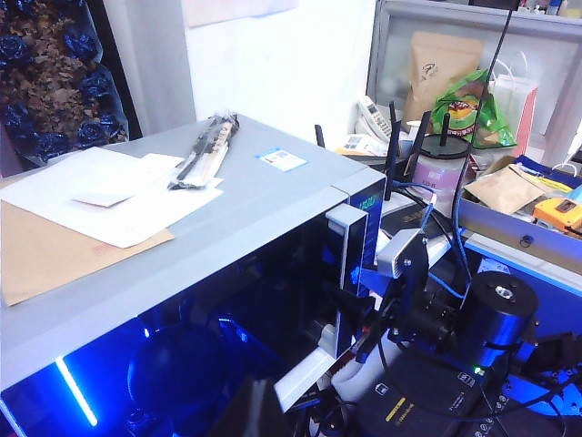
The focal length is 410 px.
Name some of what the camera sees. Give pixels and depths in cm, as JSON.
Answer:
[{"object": "desk telephone", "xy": [373, 116], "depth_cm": 118.2}]

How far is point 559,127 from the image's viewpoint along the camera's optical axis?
41.34 inches

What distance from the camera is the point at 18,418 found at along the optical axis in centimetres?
28.5

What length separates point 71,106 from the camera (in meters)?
0.68

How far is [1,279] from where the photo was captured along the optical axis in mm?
350

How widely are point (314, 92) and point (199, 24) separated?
38.2cm

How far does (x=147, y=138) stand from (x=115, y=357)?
359mm

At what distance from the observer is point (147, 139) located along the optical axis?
59.8 centimetres

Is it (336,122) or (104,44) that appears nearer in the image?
(104,44)

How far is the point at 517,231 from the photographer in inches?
32.53

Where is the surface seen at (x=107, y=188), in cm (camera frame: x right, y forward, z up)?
(-21.8, 47.4, 3.5)

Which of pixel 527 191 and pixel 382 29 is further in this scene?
pixel 382 29

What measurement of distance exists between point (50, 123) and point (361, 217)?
1.735 ft

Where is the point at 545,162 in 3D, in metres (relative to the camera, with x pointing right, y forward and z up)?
(0.660, 1.111, 0.152)

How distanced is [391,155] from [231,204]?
462mm

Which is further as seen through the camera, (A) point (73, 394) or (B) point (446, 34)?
(B) point (446, 34)

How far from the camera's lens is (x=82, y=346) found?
29.5 centimetres

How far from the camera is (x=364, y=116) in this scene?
3.941ft
